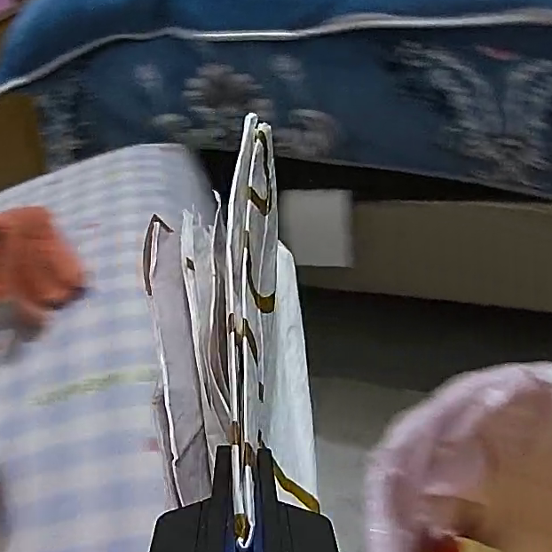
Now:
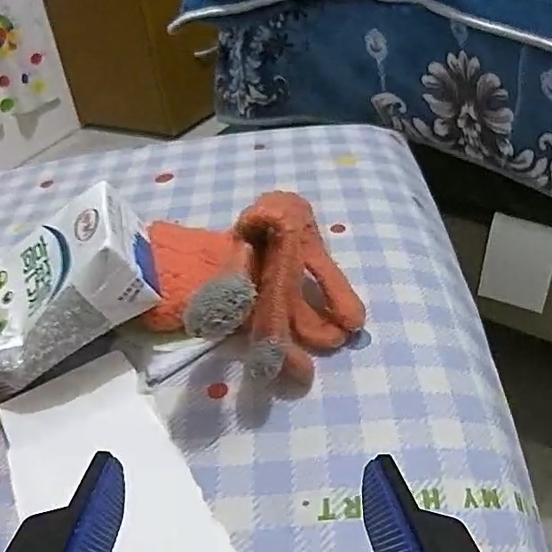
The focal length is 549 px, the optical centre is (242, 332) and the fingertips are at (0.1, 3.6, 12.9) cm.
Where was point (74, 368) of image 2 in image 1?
out of view
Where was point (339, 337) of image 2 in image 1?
[67, 294]
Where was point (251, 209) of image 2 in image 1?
out of view
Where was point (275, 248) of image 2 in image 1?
[2, 241]
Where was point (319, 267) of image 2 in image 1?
[49, 251]
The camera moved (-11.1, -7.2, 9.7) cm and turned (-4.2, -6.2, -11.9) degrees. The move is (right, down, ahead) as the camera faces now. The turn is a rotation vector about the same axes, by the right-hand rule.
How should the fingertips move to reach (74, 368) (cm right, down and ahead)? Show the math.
Match in image 1: out of view, so can't triangulate
Depth by eye ≈ 26.4 cm
Right of the camera ≈ -8.4 cm
Down from the camera ≈ 1.8 cm
Offset = (right, down, depth) − fingertips = (-8.4, 1.8, 26.4) − (0.1, 3.6, 12.9) = (-8.5, -1.8, 13.5) cm
Between the fingers? no
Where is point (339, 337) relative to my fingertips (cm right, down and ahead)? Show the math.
Match in image 1: (67, 294)
Lens distortion: small
With the camera's turn undone = (67, 294) rotated by (4.2, 6.2, 11.9) degrees = (144, 226)
Parallax in x = 144 − 339 = -195 px
Pixels from centre = 144 − 242 = -98 px
Depth = (focal length × move right − pixels from centre × move ahead) / parallax = (549 × (-11.1) − (-98) × 9.7) / (-195) = (-6093.9 − (-950.6)) / (-195) = -5143.3 / (-195) = 26.4 cm
Right of the camera = (x − centre x) × depth / focal length = (339 − 242) × 26.4 / 549 = 4.7 cm
Down from the camera = (y − centre y) × depth / focal length = (337 − 332) × 26.4 / 549 = 0.2 cm
Offset = (right, down, depth) − fingertips = (4.7, 0.2, 26.4) − (0.1, 3.6, 12.9) = (4.6, -3.4, 13.5) cm
Between the fingers? no
